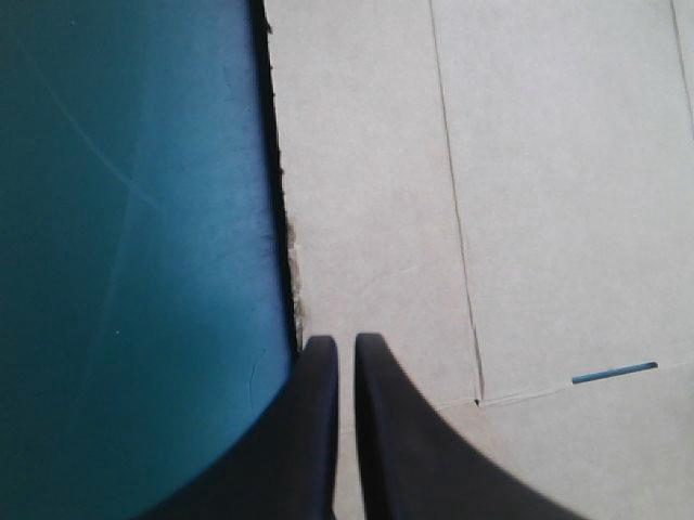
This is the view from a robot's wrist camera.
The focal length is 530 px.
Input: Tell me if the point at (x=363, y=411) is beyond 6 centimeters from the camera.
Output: yes
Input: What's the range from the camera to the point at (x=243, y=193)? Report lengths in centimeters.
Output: approximately 26.2 centimeters
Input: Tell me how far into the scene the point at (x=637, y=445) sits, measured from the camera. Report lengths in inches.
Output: approximately 12.3 inches
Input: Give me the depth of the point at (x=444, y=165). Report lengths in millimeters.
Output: approximately 293 millimeters
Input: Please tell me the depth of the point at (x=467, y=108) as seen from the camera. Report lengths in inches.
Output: approximately 11.8 inches
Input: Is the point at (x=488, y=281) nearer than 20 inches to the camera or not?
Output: yes
